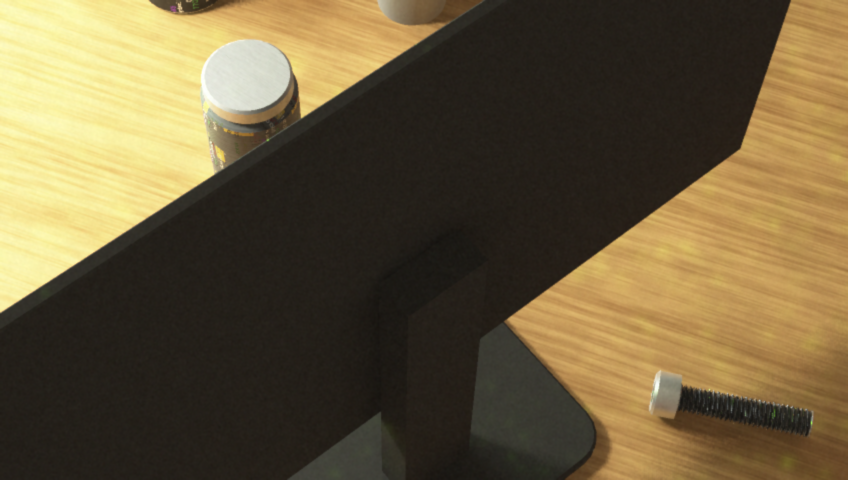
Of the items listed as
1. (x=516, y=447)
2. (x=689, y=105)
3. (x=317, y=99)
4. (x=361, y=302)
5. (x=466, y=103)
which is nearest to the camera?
(x=466, y=103)

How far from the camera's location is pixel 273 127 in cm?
111.2

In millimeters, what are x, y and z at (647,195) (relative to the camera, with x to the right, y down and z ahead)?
(145, -29, 1063)

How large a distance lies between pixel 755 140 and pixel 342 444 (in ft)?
1.31

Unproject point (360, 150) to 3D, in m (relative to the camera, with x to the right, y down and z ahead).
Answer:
(-0.029, -0.041, 0.748)

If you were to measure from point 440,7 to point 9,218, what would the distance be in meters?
0.37

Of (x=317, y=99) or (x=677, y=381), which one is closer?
(x=677, y=381)

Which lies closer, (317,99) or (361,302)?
(361,302)

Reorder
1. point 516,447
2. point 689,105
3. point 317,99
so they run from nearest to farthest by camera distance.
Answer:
point 689,105
point 516,447
point 317,99

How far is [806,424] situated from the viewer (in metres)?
1.11

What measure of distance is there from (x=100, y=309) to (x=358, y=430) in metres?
0.45

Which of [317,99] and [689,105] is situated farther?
[317,99]

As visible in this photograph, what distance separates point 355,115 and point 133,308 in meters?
0.13

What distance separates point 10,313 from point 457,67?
23.1 cm

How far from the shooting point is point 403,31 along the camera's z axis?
51.05 inches

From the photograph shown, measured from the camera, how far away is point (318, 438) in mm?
984

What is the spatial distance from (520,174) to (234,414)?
201 mm

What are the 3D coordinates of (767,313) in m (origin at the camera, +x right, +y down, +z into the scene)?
(0.247, 0.053, 1.180)

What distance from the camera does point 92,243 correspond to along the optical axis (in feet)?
3.93

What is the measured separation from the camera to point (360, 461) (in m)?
1.11

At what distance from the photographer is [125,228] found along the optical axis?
1.21 m

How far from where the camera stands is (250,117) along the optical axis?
109.7cm

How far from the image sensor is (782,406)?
3.685 ft
